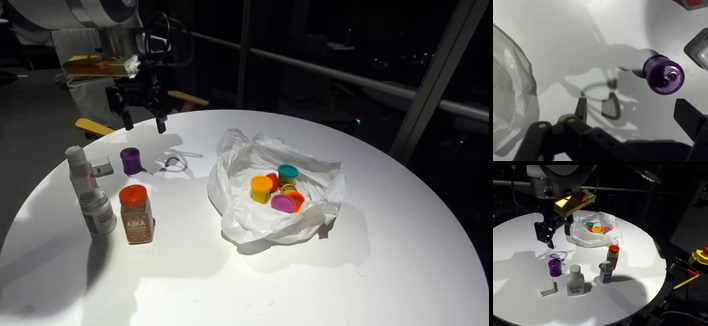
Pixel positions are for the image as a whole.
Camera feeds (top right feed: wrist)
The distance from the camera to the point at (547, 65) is 28.0 centimetres.
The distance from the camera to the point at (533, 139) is 9.3 centimetres.
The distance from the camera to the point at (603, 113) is 29.5 centimetres.
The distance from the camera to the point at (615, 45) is 25.7 centimetres.
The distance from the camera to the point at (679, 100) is 15.0 centimetres.
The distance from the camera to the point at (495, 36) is 25.4 centimetres.
